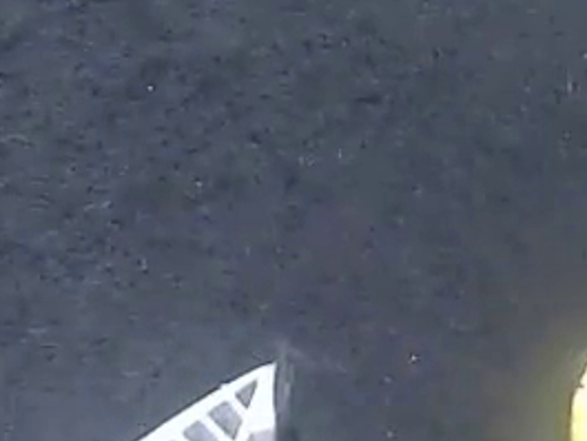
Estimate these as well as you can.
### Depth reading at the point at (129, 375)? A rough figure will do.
0.18 m

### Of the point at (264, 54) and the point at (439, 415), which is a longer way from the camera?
The point at (264, 54)

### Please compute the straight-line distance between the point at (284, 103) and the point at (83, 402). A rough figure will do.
0.08 m

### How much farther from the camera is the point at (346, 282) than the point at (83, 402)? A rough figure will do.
0.03 m

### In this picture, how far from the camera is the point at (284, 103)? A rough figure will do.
0.22 m

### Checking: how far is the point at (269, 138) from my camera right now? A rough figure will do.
0.22 m

